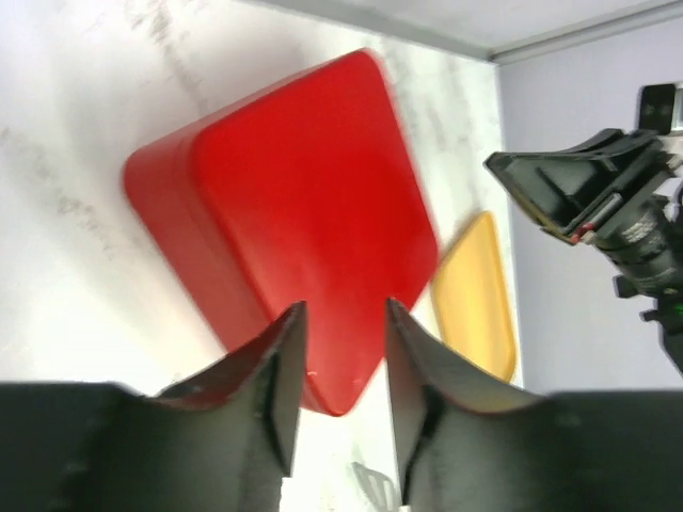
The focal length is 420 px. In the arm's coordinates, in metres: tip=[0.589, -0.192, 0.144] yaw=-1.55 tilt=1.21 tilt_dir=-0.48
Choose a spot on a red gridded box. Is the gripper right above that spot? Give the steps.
Red gridded box: pixel (281, 202)
Where the gripper would land: (161, 303)
Offset right in the picture: about 0.027 m
Offset up in the picture: about 0.051 m
Picture right, in the arm's axes = (cos(yaw), sin(yaw)) = (cos(-1.55), sin(-1.55)) = (0.021, -1.000)
Picture up, in the arm's axes = (-sin(yaw), cos(yaw)) = (1.000, 0.021)
Move = offset right * picture right + offset up * picture up = 0.027 * (0.021, -1.000) + 0.051 * (1.000, 0.021) = (0.052, -0.026) m
Target = tip + move = (0.589, -0.192) + (0.052, -0.026) = (0.641, -0.218) m
Distance to move = sqrt(0.052^2 + (-0.026)^2) = 0.058 m
Lined up (within 0.02 m)? 0.058 >= 0.02, so no
